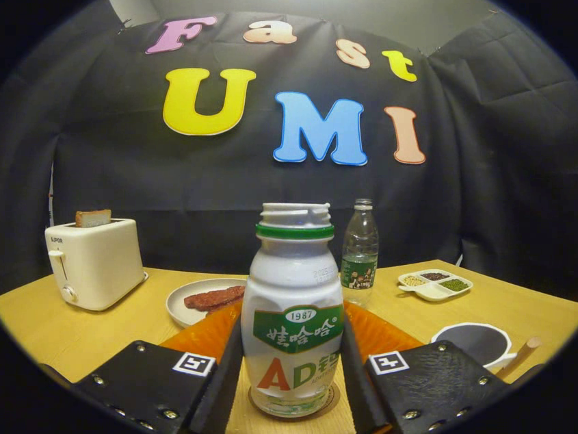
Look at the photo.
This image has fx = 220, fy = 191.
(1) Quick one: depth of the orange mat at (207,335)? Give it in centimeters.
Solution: Its depth is about 9.1 cm.
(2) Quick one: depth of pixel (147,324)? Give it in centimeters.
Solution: Its depth is about 23.5 cm.
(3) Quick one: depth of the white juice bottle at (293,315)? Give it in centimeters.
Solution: Its depth is about 9.0 cm.
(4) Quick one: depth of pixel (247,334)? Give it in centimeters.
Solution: Its depth is about 9.8 cm.
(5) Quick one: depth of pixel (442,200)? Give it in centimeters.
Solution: Its depth is about 86.7 cm.
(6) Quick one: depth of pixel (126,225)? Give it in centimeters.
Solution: Its depth is about 34.9 cm.
